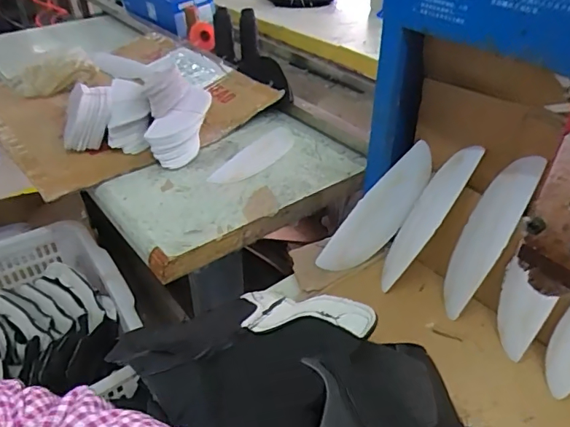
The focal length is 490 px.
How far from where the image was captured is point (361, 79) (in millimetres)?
1064

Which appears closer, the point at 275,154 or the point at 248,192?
the point at 248,192

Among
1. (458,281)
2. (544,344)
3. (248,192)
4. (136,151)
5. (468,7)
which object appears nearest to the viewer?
(468,7)

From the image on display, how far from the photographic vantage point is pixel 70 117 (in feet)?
3.062

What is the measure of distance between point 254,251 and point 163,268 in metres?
0.636

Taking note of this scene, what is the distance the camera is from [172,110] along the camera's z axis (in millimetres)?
879

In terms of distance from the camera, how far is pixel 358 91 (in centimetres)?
105.2

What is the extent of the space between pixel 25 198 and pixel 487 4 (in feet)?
4.549

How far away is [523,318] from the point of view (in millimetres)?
573

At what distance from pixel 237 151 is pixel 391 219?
32.5cm

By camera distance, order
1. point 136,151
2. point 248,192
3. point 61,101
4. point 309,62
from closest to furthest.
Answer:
point 248,192 < point 136,151 < point 61,101 < point 309,62

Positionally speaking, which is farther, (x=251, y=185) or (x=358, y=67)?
(x=358, y=67)

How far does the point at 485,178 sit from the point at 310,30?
0.942m

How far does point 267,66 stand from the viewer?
102.5 cm

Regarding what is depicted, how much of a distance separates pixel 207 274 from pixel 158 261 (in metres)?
0.281

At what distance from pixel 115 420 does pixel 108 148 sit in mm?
659

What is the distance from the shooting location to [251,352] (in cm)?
48.7

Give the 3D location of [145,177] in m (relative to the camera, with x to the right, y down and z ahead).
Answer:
(-0.233, -0.060, 0.810)

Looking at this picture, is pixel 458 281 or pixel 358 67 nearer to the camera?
pixel 458 281

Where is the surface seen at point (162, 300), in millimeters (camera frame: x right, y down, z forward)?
(-314, 223, 1241)

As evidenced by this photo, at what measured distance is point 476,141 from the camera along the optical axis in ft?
1.966

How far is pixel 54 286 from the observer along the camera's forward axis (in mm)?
872

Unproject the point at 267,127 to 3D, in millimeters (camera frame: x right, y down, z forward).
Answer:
(-33, -168, 945)
